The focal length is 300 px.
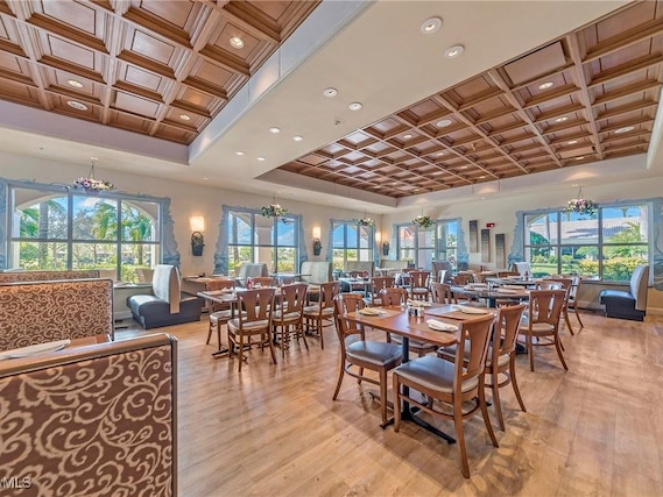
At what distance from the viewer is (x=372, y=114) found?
3.86m

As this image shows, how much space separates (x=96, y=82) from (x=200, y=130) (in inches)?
62.3

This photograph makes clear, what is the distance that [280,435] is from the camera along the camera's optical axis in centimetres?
227

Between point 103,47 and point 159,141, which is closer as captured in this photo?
point 103,47

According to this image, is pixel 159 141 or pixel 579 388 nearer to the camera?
pixel 579 388

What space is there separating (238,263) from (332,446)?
6.44 meters

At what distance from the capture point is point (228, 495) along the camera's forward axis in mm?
1732

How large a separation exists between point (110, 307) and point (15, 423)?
6.74ft

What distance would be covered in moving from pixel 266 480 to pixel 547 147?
6.86m

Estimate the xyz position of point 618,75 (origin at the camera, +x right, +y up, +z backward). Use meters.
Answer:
(3.21, 1.95, -3.46)

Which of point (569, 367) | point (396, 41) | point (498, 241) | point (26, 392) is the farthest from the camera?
point (498, 241)

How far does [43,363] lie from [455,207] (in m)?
10.3

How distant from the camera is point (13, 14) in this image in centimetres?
259

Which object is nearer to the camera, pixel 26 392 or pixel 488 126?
pixel 26 392

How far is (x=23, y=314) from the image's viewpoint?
6.99ft

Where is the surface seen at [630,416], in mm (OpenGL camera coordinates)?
(2511, -1410, -2599)

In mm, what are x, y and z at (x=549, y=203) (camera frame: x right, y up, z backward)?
(5701, 1195, -8058)

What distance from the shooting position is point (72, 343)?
1.89 meters

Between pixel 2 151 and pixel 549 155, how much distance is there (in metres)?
10.1

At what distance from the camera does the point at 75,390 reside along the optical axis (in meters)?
0.90

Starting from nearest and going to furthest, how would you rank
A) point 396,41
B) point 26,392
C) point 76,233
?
point 26,392, point 396,41, point 76,233

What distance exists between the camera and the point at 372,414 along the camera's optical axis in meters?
2.56

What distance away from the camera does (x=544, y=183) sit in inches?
294
